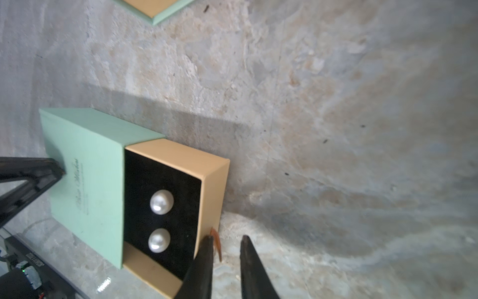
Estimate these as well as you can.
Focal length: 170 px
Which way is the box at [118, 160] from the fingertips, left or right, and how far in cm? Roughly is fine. 7 cm to the left
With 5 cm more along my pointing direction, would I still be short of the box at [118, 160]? no
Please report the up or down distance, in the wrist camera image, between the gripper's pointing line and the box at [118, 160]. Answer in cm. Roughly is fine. 4 cm up
